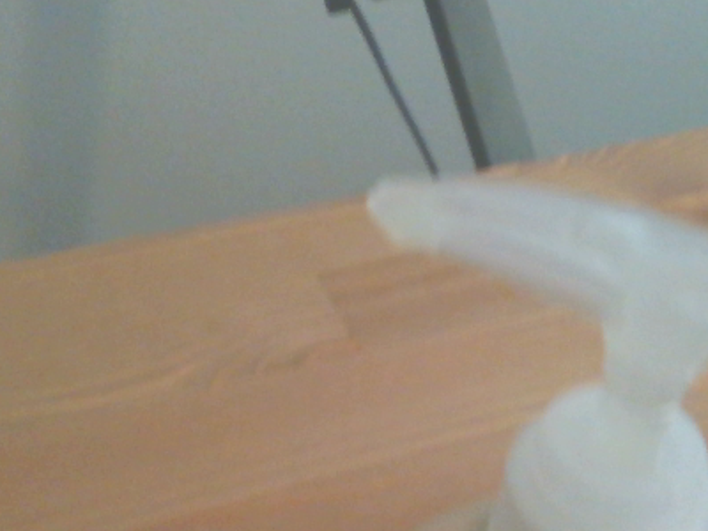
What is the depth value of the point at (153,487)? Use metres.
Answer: Its depth is about 0.334 m.
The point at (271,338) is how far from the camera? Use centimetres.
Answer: Roughly 39.3 cm.
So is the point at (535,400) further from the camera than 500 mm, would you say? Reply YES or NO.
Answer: NO
